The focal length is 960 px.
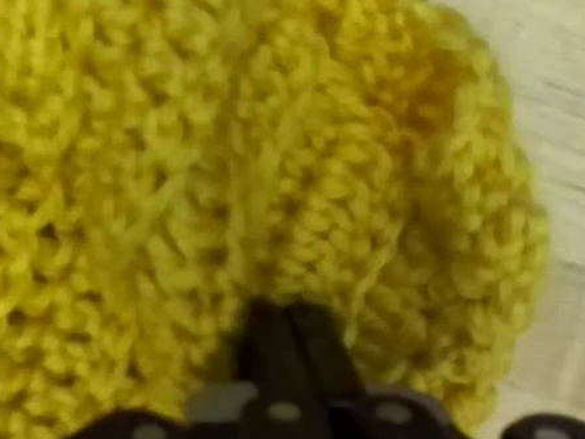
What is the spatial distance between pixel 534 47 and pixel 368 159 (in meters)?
0.04

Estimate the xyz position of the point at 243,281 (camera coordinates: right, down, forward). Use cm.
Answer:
(-0.8, 1.0, 16.1)

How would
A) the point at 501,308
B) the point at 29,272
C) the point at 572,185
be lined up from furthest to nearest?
the point at 572,185 → the point at 501,308 → the point at 29,272

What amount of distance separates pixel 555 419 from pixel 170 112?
0.239 feet

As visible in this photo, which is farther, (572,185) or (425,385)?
(572,185)

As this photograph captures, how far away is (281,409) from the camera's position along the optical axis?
5.06 inches

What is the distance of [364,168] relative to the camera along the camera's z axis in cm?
17.2

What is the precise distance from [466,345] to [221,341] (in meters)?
0.04

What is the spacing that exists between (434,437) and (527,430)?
0.01 m

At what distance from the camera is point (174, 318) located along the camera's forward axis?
15.6cm

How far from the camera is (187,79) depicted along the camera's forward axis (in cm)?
15.7

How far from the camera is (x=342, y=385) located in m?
0.14

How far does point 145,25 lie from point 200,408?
0.06 metres

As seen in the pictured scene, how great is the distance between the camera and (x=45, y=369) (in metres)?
0.15

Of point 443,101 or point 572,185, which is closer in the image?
point 443,101

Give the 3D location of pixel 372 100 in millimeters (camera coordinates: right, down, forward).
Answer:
(13, -21, 175)

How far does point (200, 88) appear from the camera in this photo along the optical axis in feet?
0.52

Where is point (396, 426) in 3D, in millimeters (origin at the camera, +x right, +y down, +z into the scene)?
(13, 27, 128)

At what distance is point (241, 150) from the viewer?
164 millimetres

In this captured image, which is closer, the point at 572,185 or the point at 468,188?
the point at 468,188

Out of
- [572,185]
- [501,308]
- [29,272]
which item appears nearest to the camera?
[29,272]

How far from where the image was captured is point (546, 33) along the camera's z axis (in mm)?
196

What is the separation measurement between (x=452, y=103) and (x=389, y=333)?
40mm
